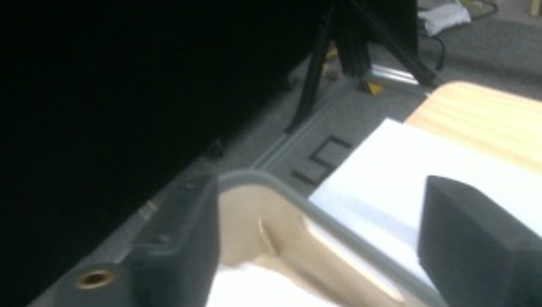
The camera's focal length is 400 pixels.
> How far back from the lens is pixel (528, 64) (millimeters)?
1284 mm
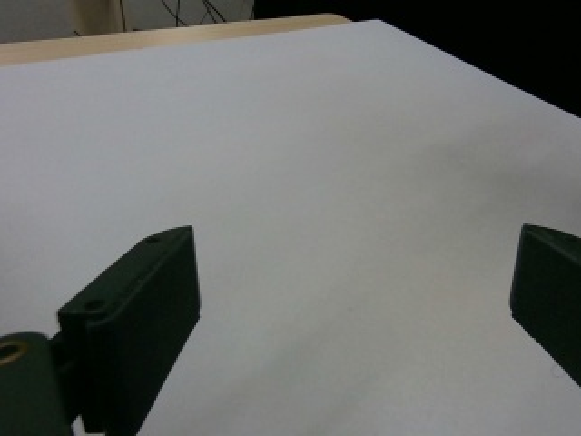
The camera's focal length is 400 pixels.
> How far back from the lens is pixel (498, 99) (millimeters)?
479 mm
